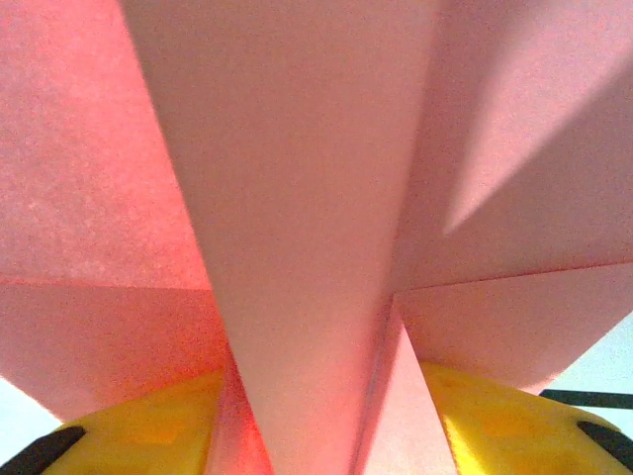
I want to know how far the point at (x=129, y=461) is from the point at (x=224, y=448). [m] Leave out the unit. 0.020
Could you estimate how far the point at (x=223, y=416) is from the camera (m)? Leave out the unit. 0.074
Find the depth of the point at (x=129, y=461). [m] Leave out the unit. 0.058
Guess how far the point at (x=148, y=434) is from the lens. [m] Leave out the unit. 0.064
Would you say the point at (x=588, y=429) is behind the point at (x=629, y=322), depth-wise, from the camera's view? no
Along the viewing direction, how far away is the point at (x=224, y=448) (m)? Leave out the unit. 0.074
